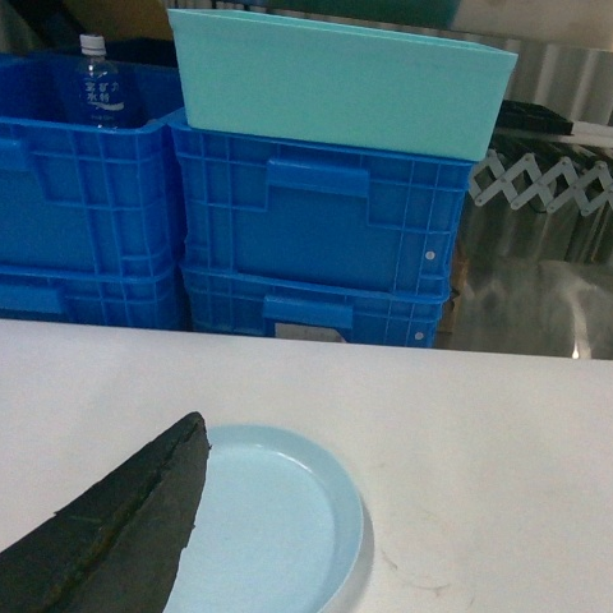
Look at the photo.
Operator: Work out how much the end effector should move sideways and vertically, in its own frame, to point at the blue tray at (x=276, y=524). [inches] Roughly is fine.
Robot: left: 3 inches, down: 9 inches
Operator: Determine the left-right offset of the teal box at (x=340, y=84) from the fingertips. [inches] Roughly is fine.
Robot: left: 2 inches
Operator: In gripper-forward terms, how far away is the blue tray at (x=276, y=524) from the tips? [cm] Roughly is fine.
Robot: 17 centimeters
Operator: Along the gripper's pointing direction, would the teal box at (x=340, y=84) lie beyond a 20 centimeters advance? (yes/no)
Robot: yes
